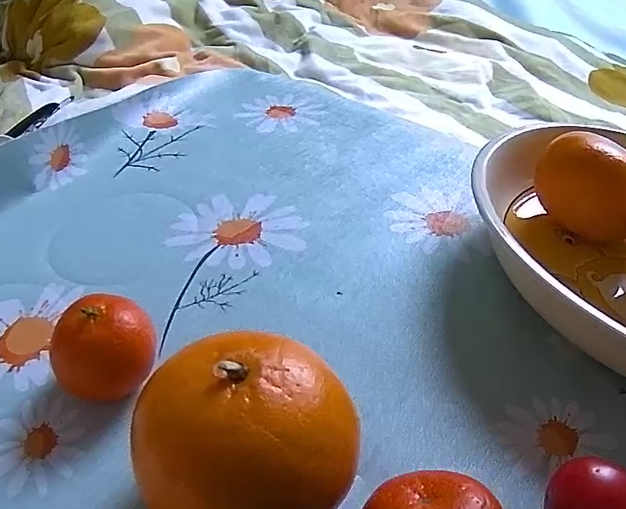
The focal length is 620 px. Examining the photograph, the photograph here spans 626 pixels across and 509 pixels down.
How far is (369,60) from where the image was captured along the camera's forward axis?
0.989 m

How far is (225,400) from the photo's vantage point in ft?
0.452

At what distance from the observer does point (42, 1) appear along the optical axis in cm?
100.3

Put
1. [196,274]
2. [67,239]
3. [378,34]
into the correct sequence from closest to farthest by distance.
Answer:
[196,274]
[67,239]
[378,34]

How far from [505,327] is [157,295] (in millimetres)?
136

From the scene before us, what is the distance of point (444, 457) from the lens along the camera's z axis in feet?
0.596

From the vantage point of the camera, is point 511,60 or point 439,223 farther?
point 511,60

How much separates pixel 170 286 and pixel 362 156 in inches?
5.43

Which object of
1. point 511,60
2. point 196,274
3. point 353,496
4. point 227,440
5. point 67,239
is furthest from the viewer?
point 511,60

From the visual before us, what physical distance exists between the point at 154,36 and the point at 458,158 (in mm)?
800

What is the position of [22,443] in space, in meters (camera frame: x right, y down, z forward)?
(-0.098, 0.055, 0.182)

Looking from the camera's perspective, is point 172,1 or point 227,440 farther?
point 172,1

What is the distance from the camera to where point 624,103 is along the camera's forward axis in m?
0.935

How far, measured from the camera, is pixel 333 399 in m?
0.147

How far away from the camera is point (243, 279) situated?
0.249 metres

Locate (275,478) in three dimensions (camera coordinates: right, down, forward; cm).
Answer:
(-0.9, 4.9, 13.2)

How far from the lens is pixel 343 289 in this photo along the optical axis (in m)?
0.245

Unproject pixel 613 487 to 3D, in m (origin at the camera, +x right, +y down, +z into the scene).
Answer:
(0.081, 0.062, 0.146)

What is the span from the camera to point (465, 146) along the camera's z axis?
354 mm

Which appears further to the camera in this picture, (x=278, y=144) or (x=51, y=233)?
(x=278, y=144)

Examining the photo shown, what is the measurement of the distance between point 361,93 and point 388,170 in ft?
1.955

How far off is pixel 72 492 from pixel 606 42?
1.580 meters

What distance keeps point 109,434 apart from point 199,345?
0.188ft
